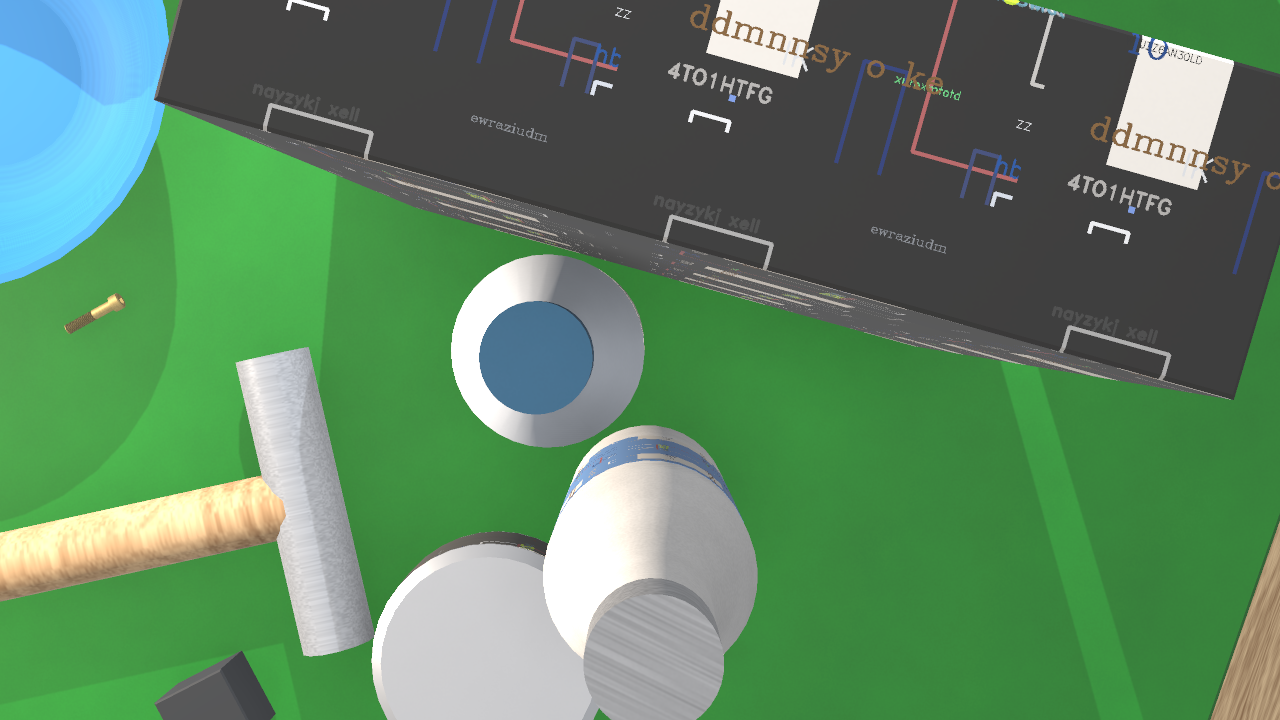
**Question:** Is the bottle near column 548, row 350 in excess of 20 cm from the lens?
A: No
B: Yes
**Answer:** B

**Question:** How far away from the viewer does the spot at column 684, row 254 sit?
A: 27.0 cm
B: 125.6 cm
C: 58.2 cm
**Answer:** A

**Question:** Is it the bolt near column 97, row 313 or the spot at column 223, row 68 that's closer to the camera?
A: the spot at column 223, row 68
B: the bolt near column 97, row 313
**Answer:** A

